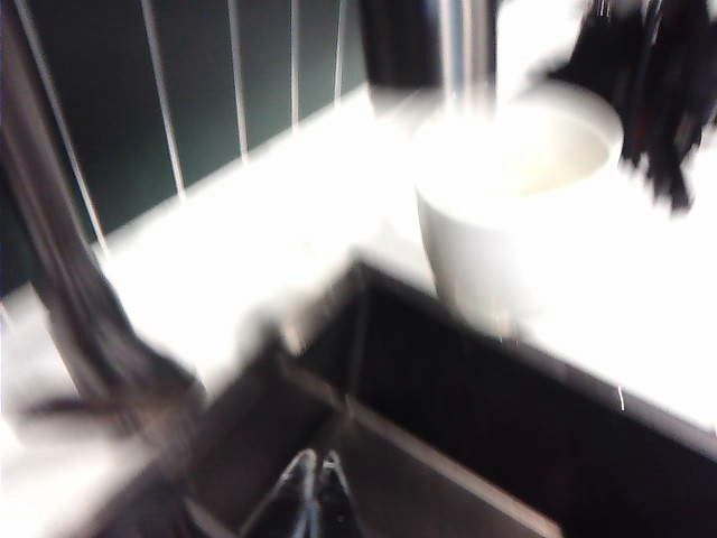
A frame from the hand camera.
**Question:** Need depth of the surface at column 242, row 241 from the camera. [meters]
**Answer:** around 0.504 meters

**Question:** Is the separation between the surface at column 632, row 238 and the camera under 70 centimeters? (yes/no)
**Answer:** yes

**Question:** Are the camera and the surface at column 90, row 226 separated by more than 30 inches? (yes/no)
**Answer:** no

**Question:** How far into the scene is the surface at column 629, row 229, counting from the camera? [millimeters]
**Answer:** around 583 millimeters

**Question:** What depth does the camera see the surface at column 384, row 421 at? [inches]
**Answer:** around 23.0 inches

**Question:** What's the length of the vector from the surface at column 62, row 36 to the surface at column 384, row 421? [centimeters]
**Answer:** around 46.8 centimeters

